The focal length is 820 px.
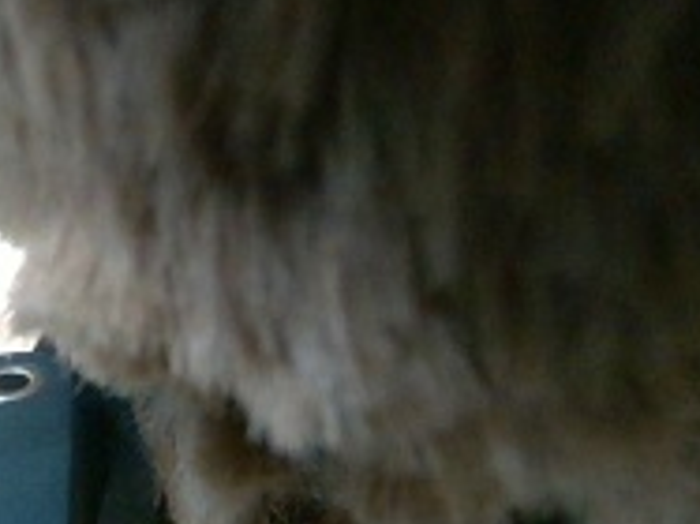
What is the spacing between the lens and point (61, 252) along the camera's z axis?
56 mm

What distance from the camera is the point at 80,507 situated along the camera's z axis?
6.2 centimetres

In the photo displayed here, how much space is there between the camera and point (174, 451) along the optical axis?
0.222 feet

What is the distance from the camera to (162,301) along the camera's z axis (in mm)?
55

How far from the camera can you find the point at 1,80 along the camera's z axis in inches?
1.96

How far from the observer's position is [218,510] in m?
0.068

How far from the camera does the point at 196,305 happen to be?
0.178 ft

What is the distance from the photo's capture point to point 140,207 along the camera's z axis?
5.2 centimetres
